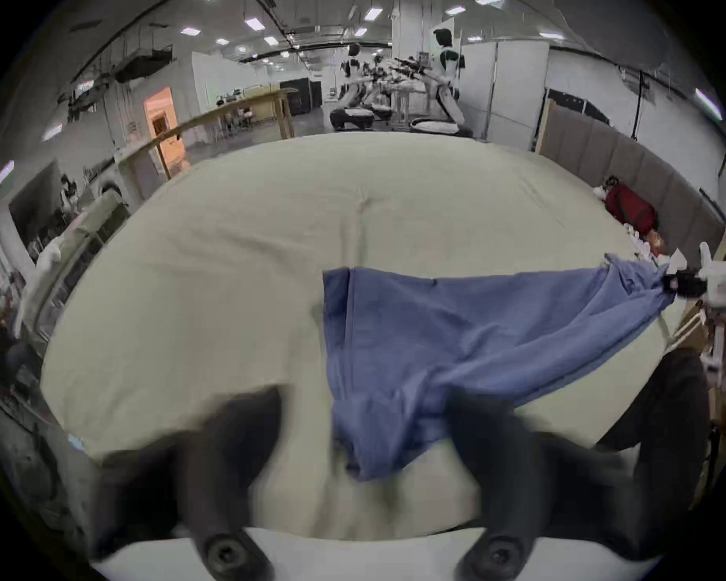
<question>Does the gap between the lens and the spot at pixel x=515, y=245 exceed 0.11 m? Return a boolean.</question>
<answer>True</answer>
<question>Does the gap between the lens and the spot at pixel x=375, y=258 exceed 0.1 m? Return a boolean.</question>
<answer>True</answer>
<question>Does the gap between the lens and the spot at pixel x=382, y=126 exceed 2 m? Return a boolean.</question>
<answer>True</answer>
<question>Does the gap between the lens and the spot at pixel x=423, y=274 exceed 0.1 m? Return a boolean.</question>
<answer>True</answer>
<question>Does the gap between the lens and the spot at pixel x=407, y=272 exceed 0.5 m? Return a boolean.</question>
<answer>False</answer>
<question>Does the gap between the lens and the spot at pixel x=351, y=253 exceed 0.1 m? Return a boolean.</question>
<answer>True</answer>
